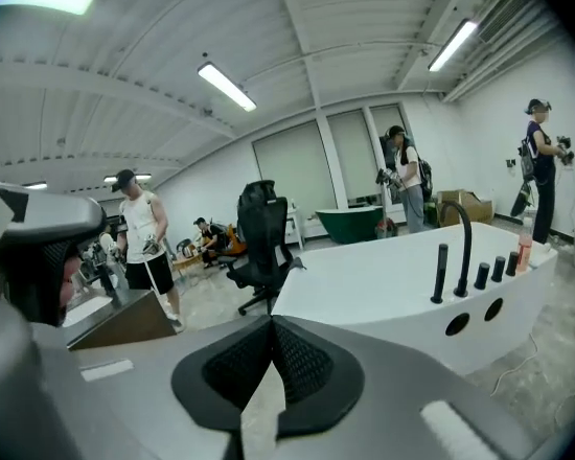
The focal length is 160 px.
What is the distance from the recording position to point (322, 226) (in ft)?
10.807

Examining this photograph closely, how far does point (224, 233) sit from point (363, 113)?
12.391ft

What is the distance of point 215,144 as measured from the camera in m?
3.192

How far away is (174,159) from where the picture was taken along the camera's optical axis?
3.220 m

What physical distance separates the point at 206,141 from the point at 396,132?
3.592 meters

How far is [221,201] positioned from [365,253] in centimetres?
365.5

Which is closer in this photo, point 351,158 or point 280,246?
point 280,246

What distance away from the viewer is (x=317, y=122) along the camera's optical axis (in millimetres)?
2880

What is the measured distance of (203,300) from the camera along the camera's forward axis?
1.737 meters

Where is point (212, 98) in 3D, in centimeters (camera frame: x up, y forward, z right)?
(200.8, 183.4, -108.3)

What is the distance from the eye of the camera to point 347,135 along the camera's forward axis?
2.844 metres

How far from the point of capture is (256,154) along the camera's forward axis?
3345mm

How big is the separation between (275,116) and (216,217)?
2773 millimetres

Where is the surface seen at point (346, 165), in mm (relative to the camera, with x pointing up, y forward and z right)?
(1292, 2996, 1200)

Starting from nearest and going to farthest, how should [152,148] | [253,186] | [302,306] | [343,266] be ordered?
1. [302,306]
2. [343,266]
3. [253,186]
4. [152,148]

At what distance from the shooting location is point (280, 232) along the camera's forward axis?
1.283m

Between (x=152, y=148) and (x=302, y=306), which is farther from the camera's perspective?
(x=152, y=148)

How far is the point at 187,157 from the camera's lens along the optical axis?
134.82 inches

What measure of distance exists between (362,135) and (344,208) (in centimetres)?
153.5

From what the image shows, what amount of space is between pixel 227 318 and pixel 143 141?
3.296 meters

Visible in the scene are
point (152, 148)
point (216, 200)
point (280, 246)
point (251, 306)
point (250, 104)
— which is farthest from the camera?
point (216, 200)

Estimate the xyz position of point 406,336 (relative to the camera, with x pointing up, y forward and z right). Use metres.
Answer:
(-0.328, 0.379, 0.382)

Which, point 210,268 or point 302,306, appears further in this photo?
point 210,268
